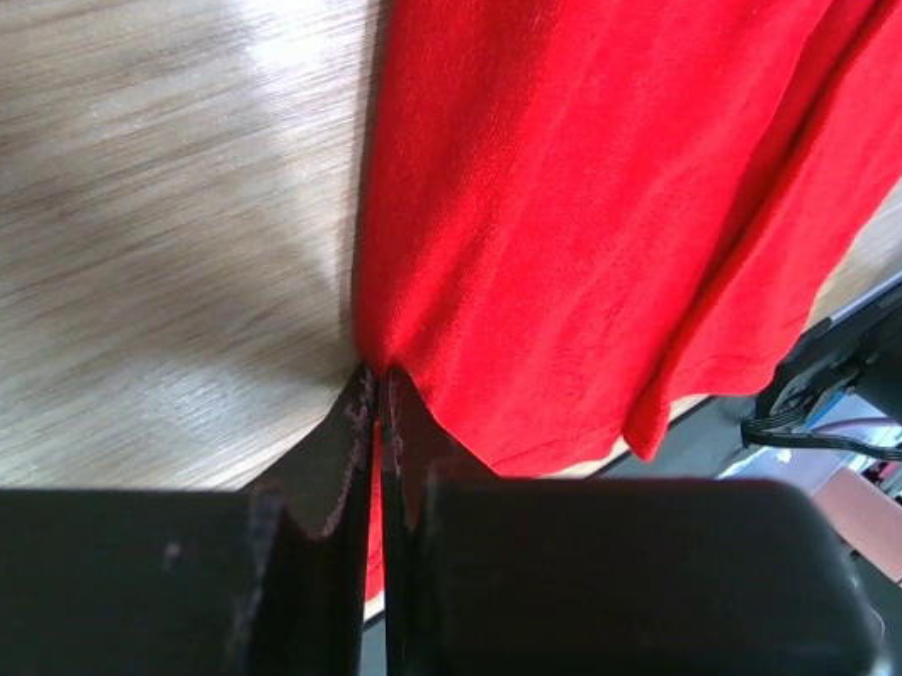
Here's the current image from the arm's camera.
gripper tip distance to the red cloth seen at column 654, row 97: 8.5 centimeters
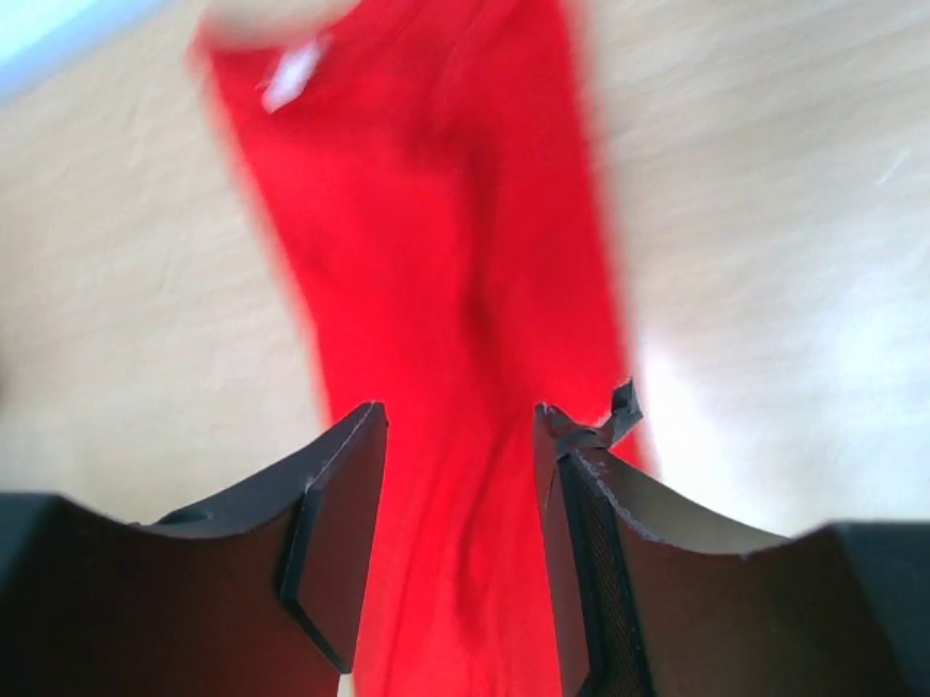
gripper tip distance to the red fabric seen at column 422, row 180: 19.3 centimeters
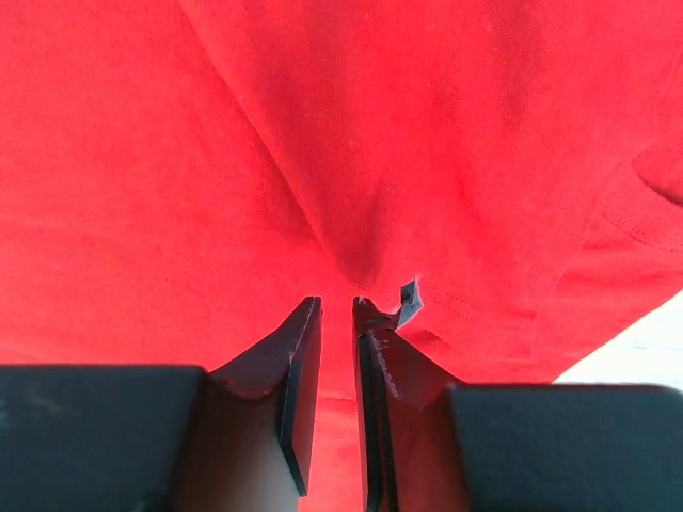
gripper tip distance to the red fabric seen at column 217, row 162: 6.8 centimeters
